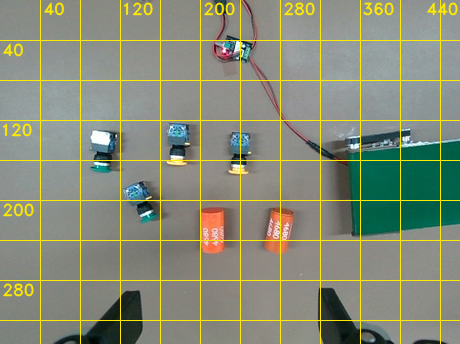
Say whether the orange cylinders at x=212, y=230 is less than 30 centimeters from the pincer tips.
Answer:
no
